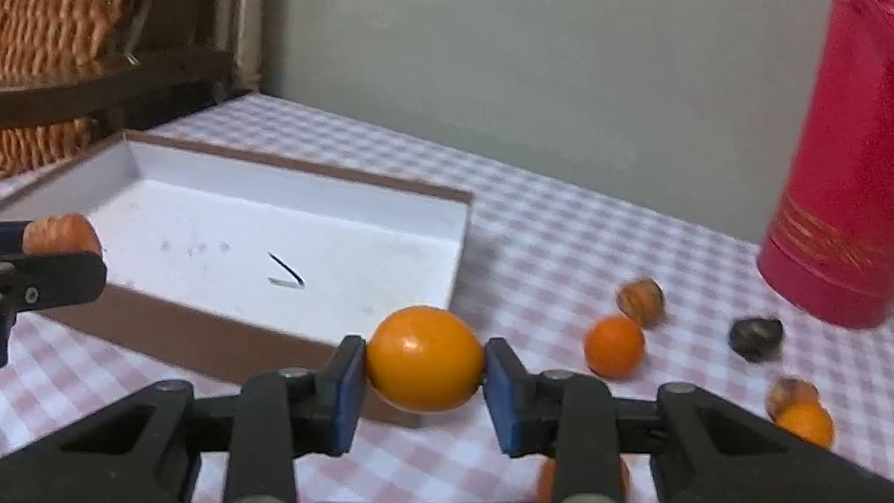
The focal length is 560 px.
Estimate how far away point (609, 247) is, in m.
0.47
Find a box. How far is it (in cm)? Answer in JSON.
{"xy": [244, 262], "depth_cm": 38.1}
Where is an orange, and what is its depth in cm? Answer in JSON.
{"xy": [424, 360], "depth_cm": 13.0}
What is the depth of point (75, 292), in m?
0.16
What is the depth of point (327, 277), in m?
0.38
